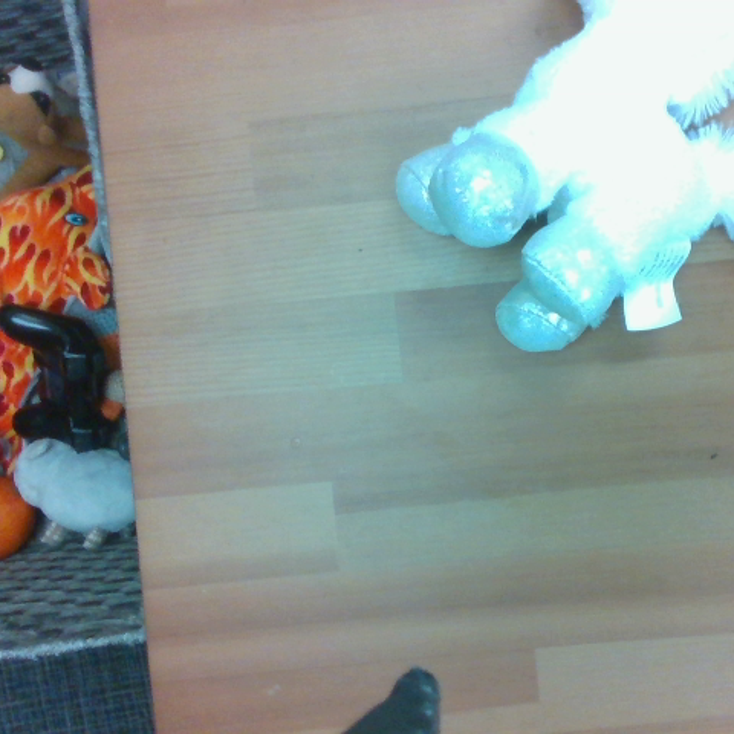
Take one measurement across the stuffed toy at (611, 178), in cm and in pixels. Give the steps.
Physical size ≈ 12.7 cm
Opposite edges: (575, 38), (651, 327)
Apparent size = √((651 − 575)² + (327 − 38)²) = 299 px
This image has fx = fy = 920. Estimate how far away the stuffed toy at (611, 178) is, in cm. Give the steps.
Depth = focal length × physical size / apparent size = 920 × 12.7 / 299 = 39.1 cm
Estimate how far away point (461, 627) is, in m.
0.436
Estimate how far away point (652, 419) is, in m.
0.436
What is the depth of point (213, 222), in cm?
44.1
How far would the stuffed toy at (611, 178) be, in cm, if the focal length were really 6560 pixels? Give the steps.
Depth = focal length × physical size / apparent size = 6560 × 12.7 / 299 = 278.6 cm
